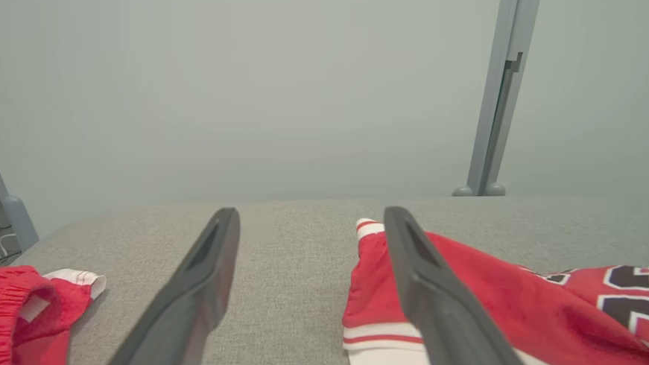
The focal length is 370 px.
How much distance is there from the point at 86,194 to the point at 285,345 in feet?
2.262

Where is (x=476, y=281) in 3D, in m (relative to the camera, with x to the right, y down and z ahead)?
(0.095, 0.062, 0.227)

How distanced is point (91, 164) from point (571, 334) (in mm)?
806

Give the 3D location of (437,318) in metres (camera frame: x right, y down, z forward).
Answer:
(0.023, 0.027, 0.073)

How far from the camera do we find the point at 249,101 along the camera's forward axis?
678 millimetres

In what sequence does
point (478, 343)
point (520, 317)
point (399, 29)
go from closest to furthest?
point (478, 343)
point (520, 317)
point (399, 29)

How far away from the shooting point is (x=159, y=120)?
2.250ft

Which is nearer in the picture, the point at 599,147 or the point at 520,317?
the point at 520,317

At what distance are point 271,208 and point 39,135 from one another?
1.840ft

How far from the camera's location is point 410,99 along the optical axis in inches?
27.01

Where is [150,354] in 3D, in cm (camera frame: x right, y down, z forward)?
(-2.9, 2.9, 6.0)

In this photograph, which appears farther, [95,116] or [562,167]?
[562,167]

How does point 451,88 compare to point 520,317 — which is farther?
point 451,88

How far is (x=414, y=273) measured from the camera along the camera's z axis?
0.268 feet

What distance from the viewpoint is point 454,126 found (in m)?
0.711

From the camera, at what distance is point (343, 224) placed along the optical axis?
39.7cm

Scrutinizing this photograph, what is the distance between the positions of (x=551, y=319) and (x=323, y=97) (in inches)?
21.69

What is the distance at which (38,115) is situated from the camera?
674 mm

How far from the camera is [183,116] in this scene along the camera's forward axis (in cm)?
68.5

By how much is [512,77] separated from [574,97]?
0.136 m

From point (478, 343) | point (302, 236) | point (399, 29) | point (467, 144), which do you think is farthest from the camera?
point (467, 144)

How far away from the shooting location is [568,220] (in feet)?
1.316

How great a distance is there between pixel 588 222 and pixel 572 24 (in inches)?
17.07
